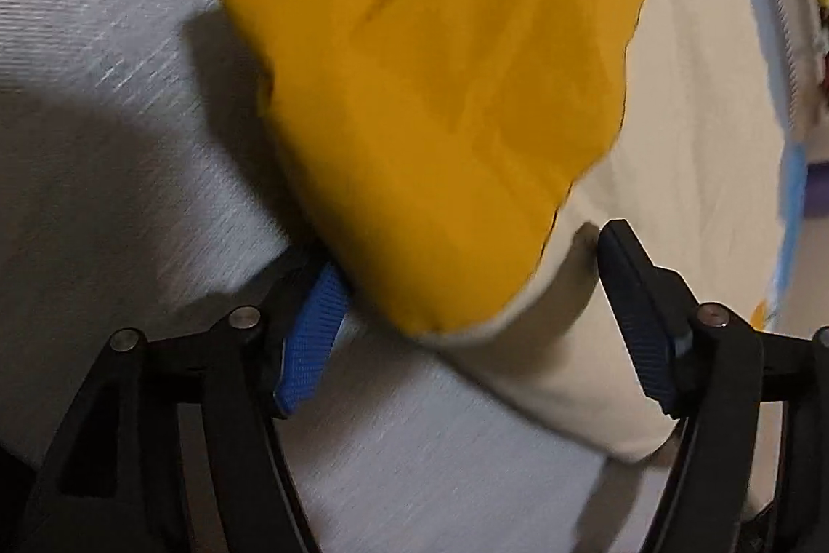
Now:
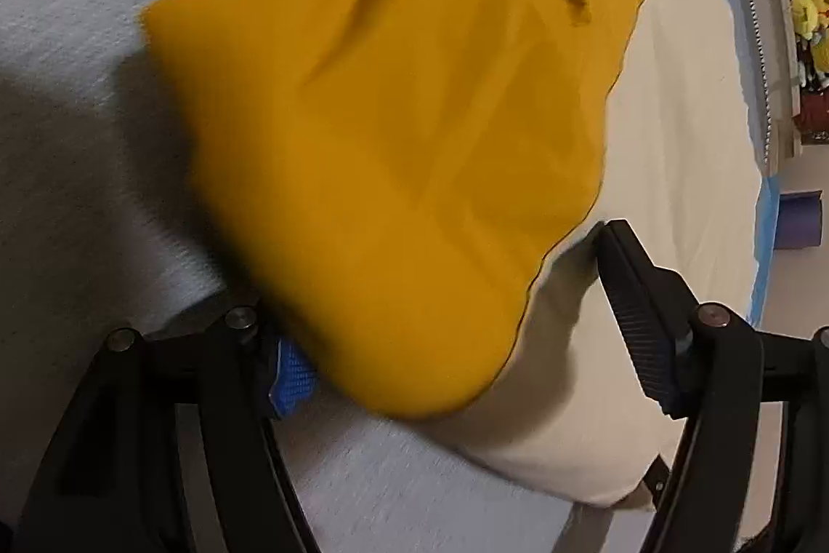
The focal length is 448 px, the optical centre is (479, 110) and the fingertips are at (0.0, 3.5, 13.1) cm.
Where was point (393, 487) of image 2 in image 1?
[433, 427]
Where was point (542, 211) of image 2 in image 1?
[567, 142]
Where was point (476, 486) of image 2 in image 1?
[511, 429]
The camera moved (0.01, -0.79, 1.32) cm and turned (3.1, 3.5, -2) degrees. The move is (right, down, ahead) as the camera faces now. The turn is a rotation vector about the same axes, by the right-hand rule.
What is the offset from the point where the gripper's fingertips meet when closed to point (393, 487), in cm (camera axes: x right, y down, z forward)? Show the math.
Same point in image 1: (433, 427)
Lens distortion: too large to triangulate
Depth ≈ 11.2 cm
Right of the camera ≈ -3.0 cm
Down from the camera ≈ 13.1 cm
From the fingertips = (right, down, depth) − fingertips = (-3.0, 13.1, 11.2) − (0.0, 3.5, 13.1) = (-3.0, 9.6, -1.9) cm
If I closed now, would that point be between the fingertips? no
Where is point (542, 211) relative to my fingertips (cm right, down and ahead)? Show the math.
Same point in image 1: (567, 142)
Lens distortion: small
With the camera's turn undone = (567, 142) rotated by (-3.1, -3.5, 2) degrees = (538, 169)
Shift in y = 169 − 211 = -42 px
Pixels from centre = 169 − 110 = 59 px
Depth = (focal length × move down − pixels from centre × move ahead) / shift = (448 × (-0.79) − 59 × 1.32) / (-42) = (-353.92 − 77.88) / (-42) = -431.8 / (-42) = 10.3 cm
Right of the camera = (x − centre x) × depth / focal length = (542 − 479) × 10.3 / 448 = 1.4 cm
Down from the camera = (y − centre y) × depth / focal length = (211 − 110) × 10.3 / 448 = 2.3 cm
From the fingertips = (right, down, depth) − fingertips = (1.4, 2.3, 10.3) − (0.0, 3.5, 13.1) = (1.4, -1.2, -2.8) cm
If I closed now, would that point be between the fingertips? maybe
